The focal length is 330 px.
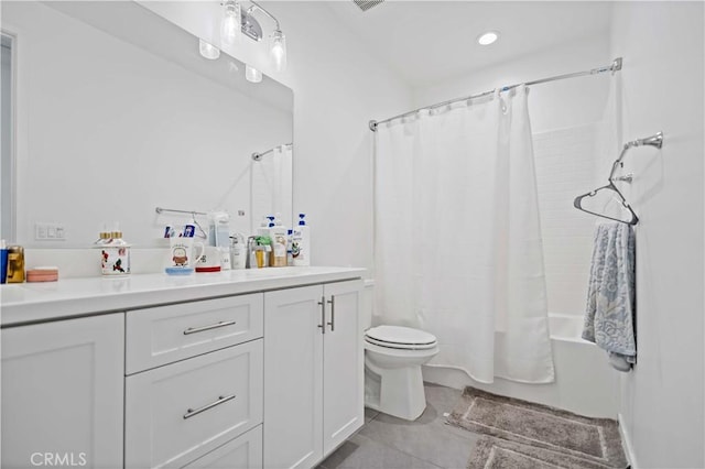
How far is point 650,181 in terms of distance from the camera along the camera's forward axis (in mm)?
1131

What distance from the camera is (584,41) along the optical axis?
2387 millimetres

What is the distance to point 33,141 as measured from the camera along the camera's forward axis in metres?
1.01

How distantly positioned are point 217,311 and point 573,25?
283cm

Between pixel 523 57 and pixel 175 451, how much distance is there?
10.4ft

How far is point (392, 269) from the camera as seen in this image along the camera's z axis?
96.3 inches

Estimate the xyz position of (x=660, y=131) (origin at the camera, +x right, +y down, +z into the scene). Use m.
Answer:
(0.94, -0.32, 1.01)

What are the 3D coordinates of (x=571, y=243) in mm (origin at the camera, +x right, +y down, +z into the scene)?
(1630, 70, 2453)

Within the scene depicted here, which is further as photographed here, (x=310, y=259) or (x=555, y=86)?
(x=555, y=86)

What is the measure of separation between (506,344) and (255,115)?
6.58ft

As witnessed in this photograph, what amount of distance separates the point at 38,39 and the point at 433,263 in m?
2.17

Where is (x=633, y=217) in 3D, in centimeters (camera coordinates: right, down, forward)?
(115, -7, 135)

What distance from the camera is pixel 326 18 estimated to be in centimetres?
210

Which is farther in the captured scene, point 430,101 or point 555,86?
point 430,101

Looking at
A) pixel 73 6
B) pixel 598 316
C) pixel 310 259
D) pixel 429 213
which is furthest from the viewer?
pixel 429 213

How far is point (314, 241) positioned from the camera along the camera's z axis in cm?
201

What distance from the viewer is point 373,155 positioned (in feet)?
8.51

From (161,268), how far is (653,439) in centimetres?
184

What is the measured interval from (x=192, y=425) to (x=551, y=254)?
2581 mm

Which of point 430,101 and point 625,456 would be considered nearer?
point 625,456

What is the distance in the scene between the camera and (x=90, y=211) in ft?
3.69

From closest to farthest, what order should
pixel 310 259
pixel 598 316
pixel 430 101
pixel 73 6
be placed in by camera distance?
pixel 73 6 → pixel 598 316 → pixel 310 259 → pixel 430 101

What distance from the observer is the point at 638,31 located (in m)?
1.31
